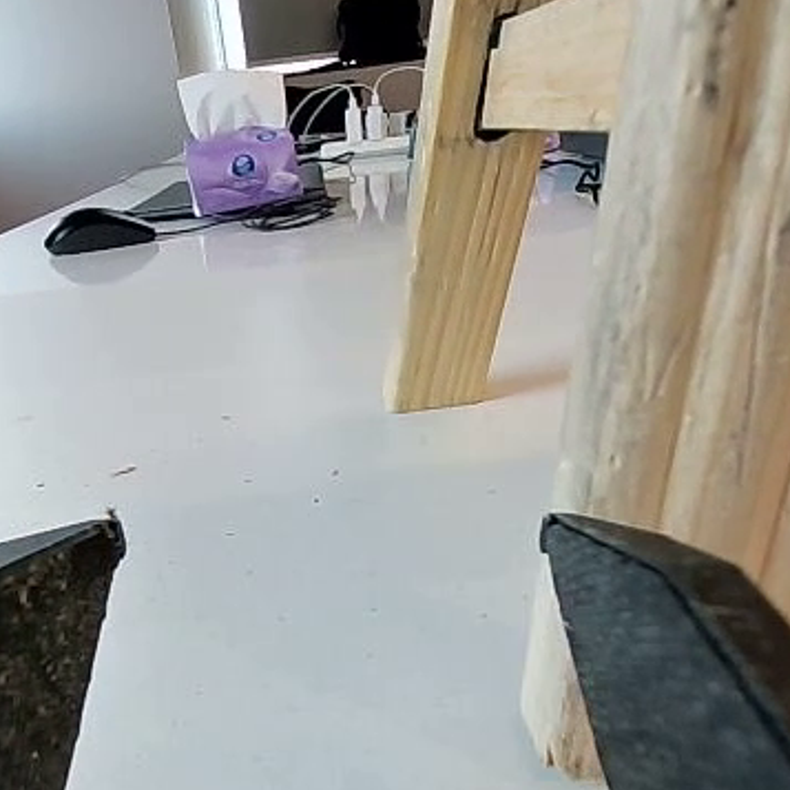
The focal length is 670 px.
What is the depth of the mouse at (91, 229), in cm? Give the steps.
True span ≈ 10.3 cm
Edges: (50, 236), (144, 221)
Span in the image = sqrt((144 - 50)^2 + (236 - 221)^2) = 95 px
Depth = focal length * true span / span in the image = 670 * 10.3 / 95 = 72.6 cm
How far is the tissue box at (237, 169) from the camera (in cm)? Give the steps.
True span ≈ 11.7 cm
Edges: (191, 180), (295, 157)
Span in the image = sqrt((295 - 191)^2 + (180 - 157)^2) = 107 px
Depth = focal length * true span / span in the image = 670 * 11.7 / 107 = 73.3 cm
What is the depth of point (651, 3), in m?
0.090
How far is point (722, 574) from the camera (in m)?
0.070
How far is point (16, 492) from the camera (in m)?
0.258
